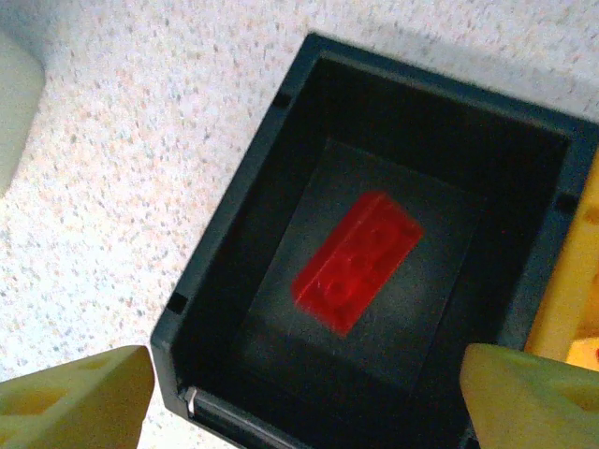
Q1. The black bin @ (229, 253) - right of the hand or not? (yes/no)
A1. no

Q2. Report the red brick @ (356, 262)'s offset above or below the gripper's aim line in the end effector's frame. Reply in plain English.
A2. You'd move 0.8 inches down.

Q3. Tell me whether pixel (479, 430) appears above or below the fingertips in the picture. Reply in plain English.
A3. Pixel (479, 430) appears below the fingertips in the picture.

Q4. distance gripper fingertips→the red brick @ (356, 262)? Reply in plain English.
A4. About 3.5 inches from the red brick @ (356, 262).

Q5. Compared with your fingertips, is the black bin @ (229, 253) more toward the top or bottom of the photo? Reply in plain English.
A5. The black bin @ (229, 253) is nearer the top of the photo than the fingertips.

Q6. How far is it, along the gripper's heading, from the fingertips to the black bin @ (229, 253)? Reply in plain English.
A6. 2.4 inches forward.

